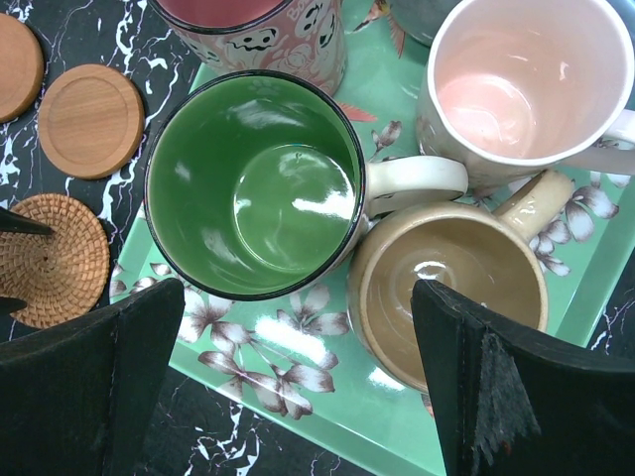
closer: the surface at (460, 400) or the surface at (6, 295) = surface at (460, 400)
camera range to the surface at (357, 132) (millimeters) = 274
closer: the surface at (602, 158) or the surface at (448, 358) = surface at (448, 358)
estimated depth of the surface at (415, 204) (millimeters) = 194
